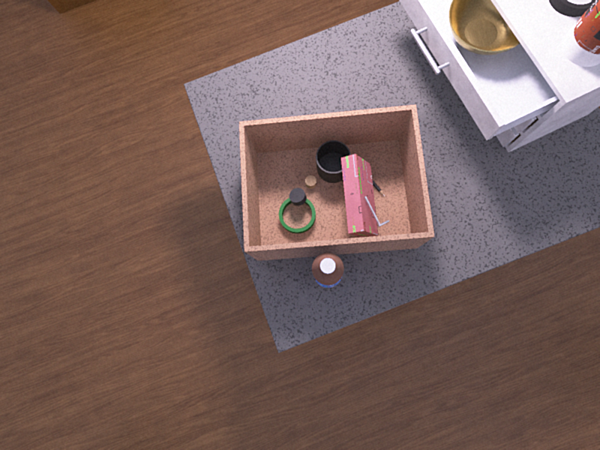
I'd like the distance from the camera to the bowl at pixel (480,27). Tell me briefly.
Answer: 0.913 meters from the camera.
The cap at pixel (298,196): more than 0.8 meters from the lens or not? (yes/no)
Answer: Yes.
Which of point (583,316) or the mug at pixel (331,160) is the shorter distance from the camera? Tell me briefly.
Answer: The mug at pixel (331,160) is the nearer one.
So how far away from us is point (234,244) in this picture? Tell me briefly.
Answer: I'd estimate 1.664 meters.
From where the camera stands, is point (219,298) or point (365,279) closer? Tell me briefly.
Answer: Point (365,279), by the look of it.
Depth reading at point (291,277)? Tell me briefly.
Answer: 1.012 meters, roughly.
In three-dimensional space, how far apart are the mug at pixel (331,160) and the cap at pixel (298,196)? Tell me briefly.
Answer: My estimate is 0.145 meters.
